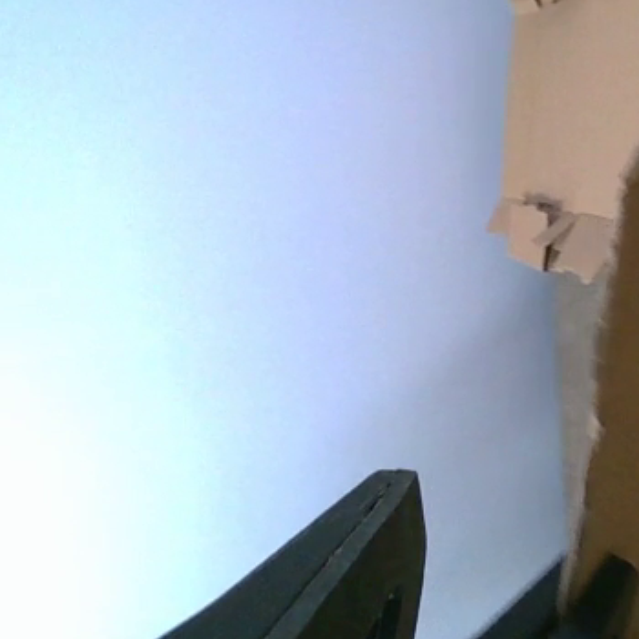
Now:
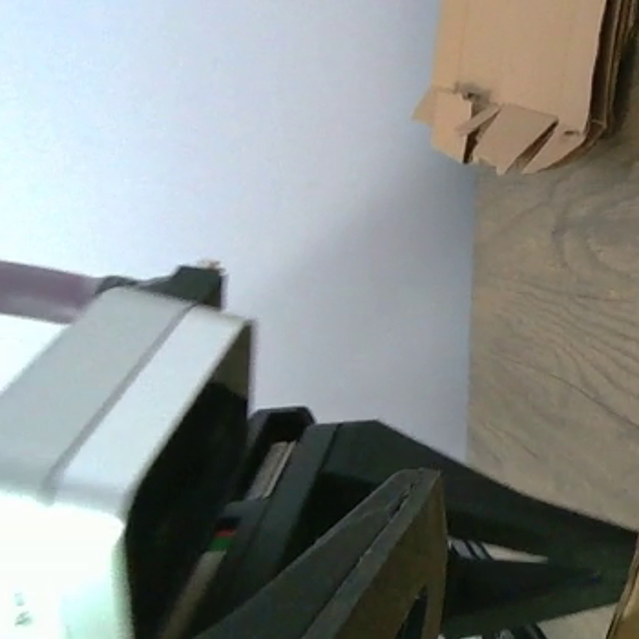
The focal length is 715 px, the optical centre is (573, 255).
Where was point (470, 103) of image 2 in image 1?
[544, 214]
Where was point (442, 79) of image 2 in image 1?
[512, 191]
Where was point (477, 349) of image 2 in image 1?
[570, 450]
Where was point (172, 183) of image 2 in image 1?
[271, 315]
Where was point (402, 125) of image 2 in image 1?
[477, 236]
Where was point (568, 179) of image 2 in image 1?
out of view
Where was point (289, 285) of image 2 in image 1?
[383, 402]
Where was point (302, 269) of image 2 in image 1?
[394, 385]
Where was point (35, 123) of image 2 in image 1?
[149, 273]
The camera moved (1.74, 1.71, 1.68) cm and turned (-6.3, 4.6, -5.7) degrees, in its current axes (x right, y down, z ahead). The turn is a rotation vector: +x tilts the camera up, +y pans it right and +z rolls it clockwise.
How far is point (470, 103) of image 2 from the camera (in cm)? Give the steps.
Match in image 1: (544, 214)
Lens distortion: small
Without the rotation = (544, 214) rotated by (6.3, -4.6, 5.7) degrees = (494, 128)
Shift in y = 128 - 103 = 25 px
Pixels from centre = 128 - 255 = -127 px
Depth = (focal length × move down - pixels from centre × move ahead) / shift = (715 × 1.71 - (-127) × 1.68) / 25 = (1222.65 - (-213.36)) / 25 = 1436.01 / 25 = 57.4 cm
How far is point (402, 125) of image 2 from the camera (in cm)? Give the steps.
Match in image 1: (477, 236)
Lens distortion: small
Without the rotation = (477, 236) rotated by (6.3, -4.6, 5.7) degrees = (423, 143)
Shift in x = 423 - 402 = 21 px
Pixels from centre = 423 - 573 = -150 px
Depth = (focal length × move right - pixels from centre × move ahead) / shift = (715 × 1.74 - (-150) × 1.68) / 21 = (1244.1 - (-252)) / 21 = 1496.1 / 21 = 71.2 cm
